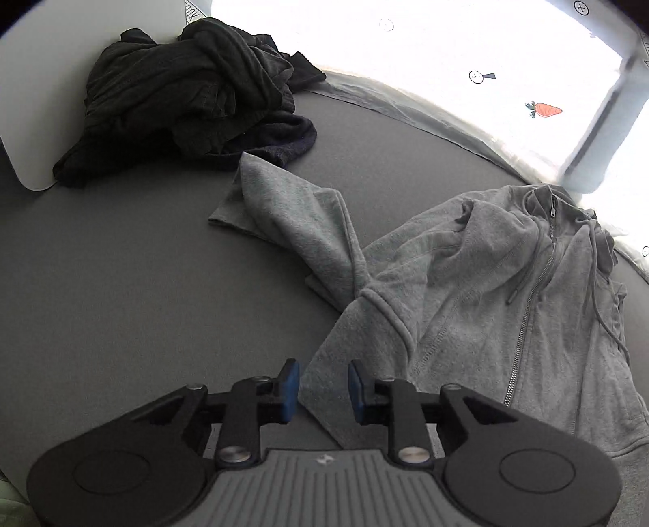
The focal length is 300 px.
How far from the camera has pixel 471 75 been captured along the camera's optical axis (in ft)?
1.301

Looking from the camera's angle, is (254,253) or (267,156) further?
(267,156)

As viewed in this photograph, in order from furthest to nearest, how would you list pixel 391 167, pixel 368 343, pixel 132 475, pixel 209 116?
1. pixel 391 167
2. pixel 209 116
3. pixel 368 343
4. pixel 132 475

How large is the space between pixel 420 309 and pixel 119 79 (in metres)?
0.431

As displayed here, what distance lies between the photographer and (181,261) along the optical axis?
277 mm

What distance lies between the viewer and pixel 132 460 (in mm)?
51

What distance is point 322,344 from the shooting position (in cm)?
23.4

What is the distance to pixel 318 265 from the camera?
0.826 feet

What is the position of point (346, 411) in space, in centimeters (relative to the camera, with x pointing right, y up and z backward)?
(1.8, -8.9, -21.8)

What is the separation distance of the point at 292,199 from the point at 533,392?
1.017ft

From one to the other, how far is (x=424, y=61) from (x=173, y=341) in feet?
1.986

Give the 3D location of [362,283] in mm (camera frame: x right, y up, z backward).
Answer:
(32, 9, -240)

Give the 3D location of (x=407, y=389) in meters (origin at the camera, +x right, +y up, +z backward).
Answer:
(0.029, -0.033, -0.097)

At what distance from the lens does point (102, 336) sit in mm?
223

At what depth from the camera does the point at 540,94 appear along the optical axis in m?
0.345

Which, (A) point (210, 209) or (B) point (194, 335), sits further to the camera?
(A) point (210, 209)

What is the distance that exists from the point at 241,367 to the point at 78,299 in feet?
0.635

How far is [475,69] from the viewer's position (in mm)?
383

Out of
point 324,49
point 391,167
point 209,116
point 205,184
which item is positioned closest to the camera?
point 209,116

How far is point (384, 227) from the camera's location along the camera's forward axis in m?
0.337

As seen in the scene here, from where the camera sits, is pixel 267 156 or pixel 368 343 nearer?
pixel 368 343

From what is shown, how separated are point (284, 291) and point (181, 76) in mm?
275

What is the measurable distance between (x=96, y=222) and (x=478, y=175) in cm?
58.0
